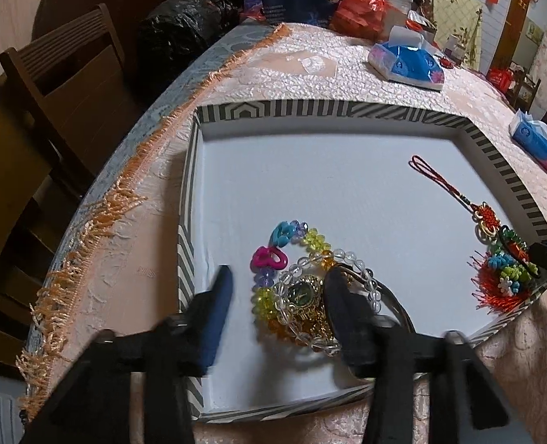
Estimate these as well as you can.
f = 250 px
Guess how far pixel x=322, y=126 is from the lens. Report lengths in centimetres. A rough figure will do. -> 24cm
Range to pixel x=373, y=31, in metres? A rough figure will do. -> 0.50m
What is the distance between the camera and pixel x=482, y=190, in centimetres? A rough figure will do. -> 21cm
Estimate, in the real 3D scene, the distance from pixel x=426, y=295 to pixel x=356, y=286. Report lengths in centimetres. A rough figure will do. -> 6cm
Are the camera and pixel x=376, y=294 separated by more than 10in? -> No
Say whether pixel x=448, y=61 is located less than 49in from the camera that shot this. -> Yes
